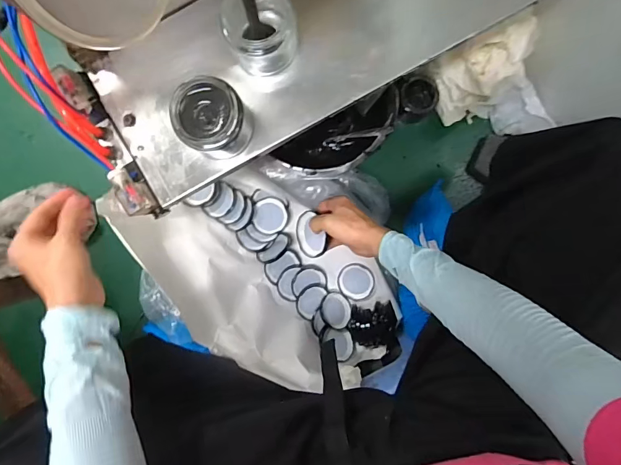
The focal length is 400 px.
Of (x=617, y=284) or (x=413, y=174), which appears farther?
(x=413, y=174)

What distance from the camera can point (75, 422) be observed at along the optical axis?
0.315 m

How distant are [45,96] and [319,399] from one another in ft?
1.368

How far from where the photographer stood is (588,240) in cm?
33.7

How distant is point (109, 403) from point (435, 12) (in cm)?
53.7

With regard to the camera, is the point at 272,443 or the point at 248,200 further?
the point at 248,200

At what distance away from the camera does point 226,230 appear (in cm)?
69.0

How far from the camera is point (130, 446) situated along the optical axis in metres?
0.338

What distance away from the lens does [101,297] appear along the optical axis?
37.2cm

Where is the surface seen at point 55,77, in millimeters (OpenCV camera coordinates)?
(-248, -151, 389)

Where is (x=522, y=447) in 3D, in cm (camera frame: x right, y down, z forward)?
(19.4, 19.6, 36.4)

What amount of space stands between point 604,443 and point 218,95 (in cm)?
38.5

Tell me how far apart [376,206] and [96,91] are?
1.467 ft

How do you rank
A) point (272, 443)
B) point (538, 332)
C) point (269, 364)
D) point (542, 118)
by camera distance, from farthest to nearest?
point (542, 118), point (269, 364), point (272, 443), point (538, 332)

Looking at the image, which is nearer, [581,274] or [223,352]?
[581,274]

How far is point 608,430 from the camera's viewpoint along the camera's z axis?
0.237 metres

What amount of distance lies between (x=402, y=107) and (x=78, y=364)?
0.597 metres

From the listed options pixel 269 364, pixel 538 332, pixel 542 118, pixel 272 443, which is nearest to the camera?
pixel 538 332

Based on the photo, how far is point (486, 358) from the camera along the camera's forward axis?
0.365m

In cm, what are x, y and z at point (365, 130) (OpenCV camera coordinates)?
(9.5, -17.4, 68.3)

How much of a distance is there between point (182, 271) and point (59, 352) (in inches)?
12.09

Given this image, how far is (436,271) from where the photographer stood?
41.2 cm

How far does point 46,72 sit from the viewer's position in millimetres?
365
